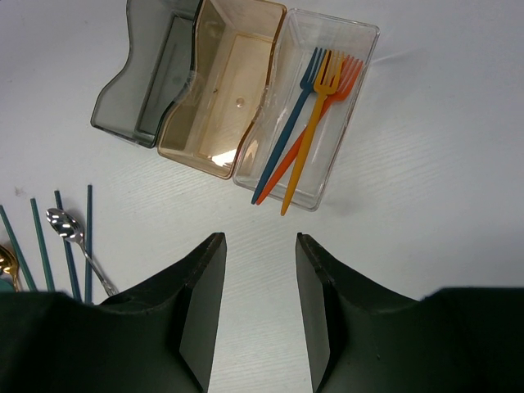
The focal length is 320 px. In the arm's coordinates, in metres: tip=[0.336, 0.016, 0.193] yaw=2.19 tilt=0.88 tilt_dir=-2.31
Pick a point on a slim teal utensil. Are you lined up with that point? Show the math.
Slim teal utensil: at (50, 282)
Where the gripper would land if lowered straight down: (307, 214)
Error right in the image: about -0.336 m
Error up in the image: about -0.094 m
Image right, in the arm's axes = (cos(yaw), sin(yaw)) = (cos(2.19), sin(2.19)) = (-0.580, 0.814)
Image up, in the arm's axes = (-sin(yaw), cos(yaw)) = (-0.814, -0.580)
Move = error right * image right + error up * image up = -0.336 * (-0.580, 0.814) + (-0.094) * (-0.814, -0.580) = (0.271, -0.219) m
Goal = tip + move = (0.336, 0.016) + (0.271, -0.219) = (0.607, -0.203) m
Length of the move = sqrt(0.271^2 + (-0.219)^2) = 0.348 m
Lined up (within 0.02 m)? 0.348 >= 0.02, so no
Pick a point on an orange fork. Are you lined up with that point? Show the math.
Orange fork: at (352, 67)
Where the gripper would land if lowered straight down: (307, 214)
Error right in the image: about 0.046 m
Error up in the image: about 0.145 m
Image right, in the arm's axes = (cos(yaw), sin(yaw)) = (cos(2.19), sin(2.19)) = (-0.580, 0.814)
Image up, in the arm's axes = (-sin(yaw), cos(yaw)) = (-0.814, -0.580)
Move = error right * image right + error up * image up = 0.046 * (-0.580, 0.814) + 0.145 * (-0.814, -0.580) = (-0.145, -0.047) m
Goal = tip + move = (0.336, 0.016) + (-0.145, -0.047) = (0.191, -0.031) m
Length of the move = sqrt((-0.145)^2 + (-0.047)^2) = 0.152 m
Lined up (within 0.02 m)? 0.152 >= 0.02, so no
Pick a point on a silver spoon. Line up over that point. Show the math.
Silver spoon: at (70, 229)
Where the gripper would land if lowered straight down: (307, 214)
Error right in the image: about -0.291 m
Error up in the image: about -0.022 m
Image right, in the arm's axes = (cos(yaw), sin(yaw)) = (cos(2.19), sin(2.19)) = (-0.580, 0.814)
Image up, in the arm's axes = (-sin(yaw), cos(yaw)) = (-0.814, -0.580)
Move = error right * image right + error up * image up = -0.291 * (-0.580, 0.814) + (-0.022) * (-0.814, -0.580) = (0.187, -0.224) m
Goal = tip + move = (0.336, 0.016) + (0.187, -0.224) = (0.523, -0.208) m
Length of the move = sqrt(0.187^2 + (-0.224)^2) = 0.292 m
Lined up to begin with (within 0.02 m)? 0.292 >= 0.02, so no
